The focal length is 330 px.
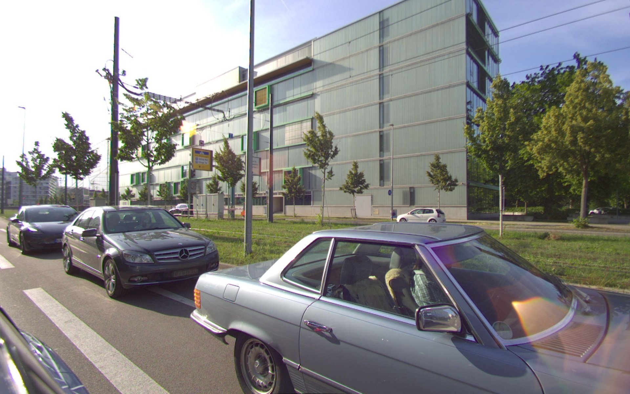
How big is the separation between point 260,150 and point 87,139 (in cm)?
3886

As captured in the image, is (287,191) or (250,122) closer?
(250,122)

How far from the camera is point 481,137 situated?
1431cm

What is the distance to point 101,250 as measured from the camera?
5459 mm

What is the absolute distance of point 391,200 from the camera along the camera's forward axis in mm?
35005

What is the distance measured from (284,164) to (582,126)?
127ft

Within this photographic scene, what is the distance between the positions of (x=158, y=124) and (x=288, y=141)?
134 ft

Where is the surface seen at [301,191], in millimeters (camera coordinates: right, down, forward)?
(-1177, -602, 43594)

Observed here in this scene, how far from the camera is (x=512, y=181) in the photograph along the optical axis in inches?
1317

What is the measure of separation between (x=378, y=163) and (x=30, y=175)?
115 ft

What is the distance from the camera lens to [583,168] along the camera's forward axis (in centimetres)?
2405

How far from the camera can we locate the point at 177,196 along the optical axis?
249 feet

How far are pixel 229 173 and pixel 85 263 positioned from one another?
20.7 metres

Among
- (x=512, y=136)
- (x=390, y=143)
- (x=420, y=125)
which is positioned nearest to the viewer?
(x=512, y=136)

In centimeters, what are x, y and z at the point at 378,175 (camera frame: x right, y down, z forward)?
(875, -259, 4210)

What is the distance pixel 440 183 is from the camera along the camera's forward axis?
1223 inches

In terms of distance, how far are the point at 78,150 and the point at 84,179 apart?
1734 millimetres

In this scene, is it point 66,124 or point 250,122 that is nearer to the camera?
point 250,122

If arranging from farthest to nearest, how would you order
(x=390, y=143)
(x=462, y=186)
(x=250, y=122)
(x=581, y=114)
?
1. (x=390, y=143)
2. (x=462, y=186)
3. (x=581, y=114)
4. (x=250, y=122)

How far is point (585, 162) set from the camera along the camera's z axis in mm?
28796

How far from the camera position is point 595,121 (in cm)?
2162

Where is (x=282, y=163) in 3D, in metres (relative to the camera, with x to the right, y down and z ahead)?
(-4.61, -5.24, 53.82)

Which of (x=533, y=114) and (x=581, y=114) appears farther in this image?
(x=581, y=114)
